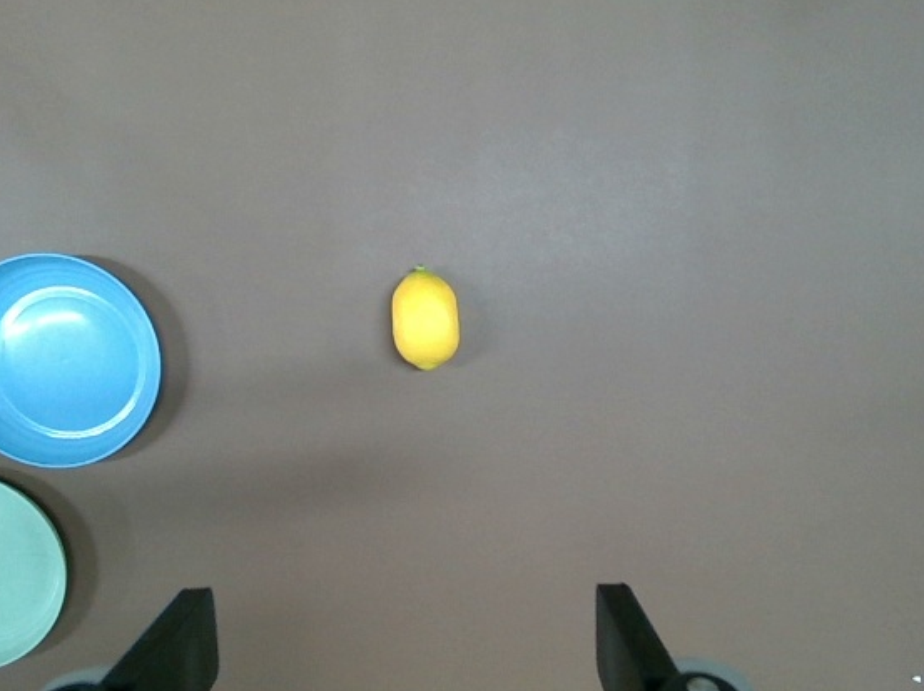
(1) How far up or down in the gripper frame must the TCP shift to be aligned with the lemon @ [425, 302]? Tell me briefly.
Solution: The gripper should go 63 millimetres up.
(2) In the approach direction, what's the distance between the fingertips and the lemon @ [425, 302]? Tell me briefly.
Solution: Estimated 402 millimetres.
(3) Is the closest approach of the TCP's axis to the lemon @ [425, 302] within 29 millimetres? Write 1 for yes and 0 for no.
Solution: 0
